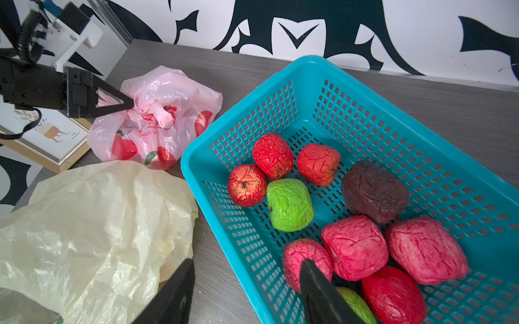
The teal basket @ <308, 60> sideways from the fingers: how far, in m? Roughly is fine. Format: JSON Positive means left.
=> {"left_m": -0.08}
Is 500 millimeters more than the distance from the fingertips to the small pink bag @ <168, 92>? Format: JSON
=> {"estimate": true}
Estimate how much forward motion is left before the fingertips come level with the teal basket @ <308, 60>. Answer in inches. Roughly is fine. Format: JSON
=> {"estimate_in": 10}
